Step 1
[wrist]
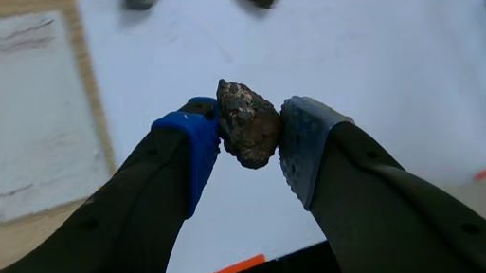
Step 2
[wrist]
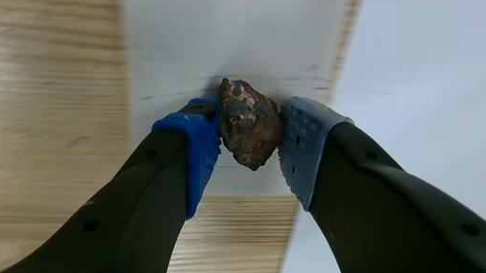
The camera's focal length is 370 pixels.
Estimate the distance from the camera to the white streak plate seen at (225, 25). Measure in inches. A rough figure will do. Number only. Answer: 4
